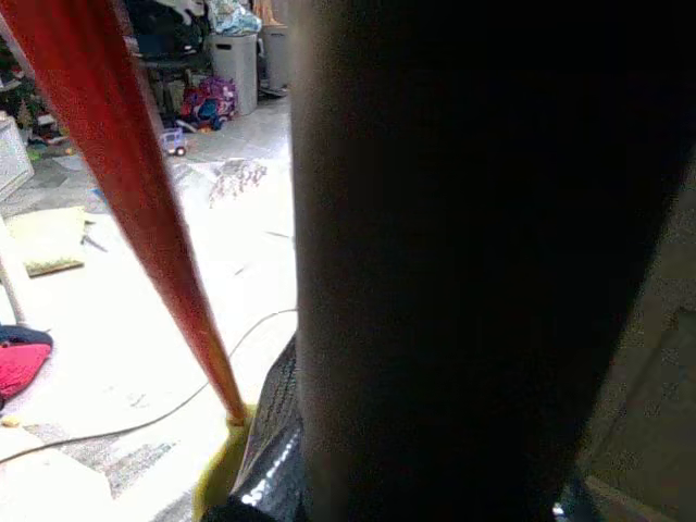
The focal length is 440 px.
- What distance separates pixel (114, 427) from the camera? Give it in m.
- It's roughly 0.951 metres from the lens.
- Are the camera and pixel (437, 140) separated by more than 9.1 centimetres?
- No.
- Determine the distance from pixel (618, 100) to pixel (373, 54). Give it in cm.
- My estimate is 3.7 centimetres.
